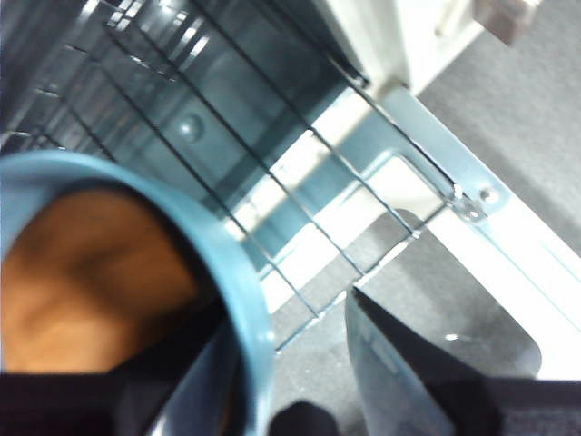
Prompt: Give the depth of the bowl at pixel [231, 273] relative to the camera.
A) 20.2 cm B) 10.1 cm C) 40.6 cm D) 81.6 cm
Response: B)

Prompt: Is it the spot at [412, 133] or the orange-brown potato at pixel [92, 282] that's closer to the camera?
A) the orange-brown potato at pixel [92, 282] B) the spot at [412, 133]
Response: A)

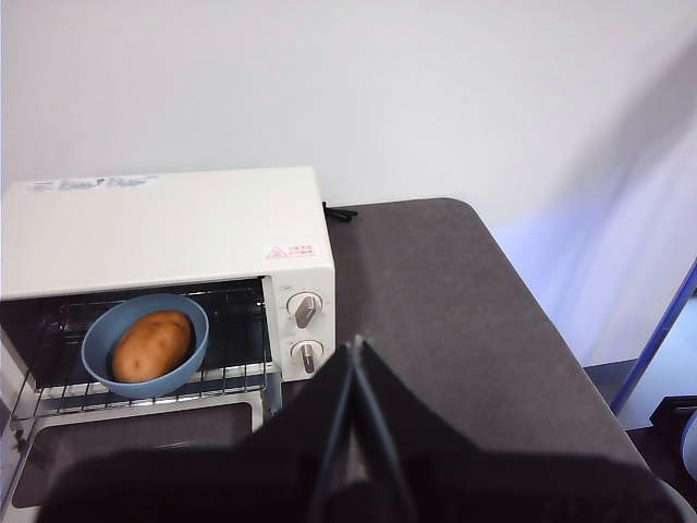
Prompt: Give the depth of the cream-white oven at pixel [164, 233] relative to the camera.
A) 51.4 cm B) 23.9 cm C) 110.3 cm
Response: A)

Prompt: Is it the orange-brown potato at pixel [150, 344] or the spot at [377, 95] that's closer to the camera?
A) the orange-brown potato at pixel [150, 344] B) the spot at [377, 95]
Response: A)

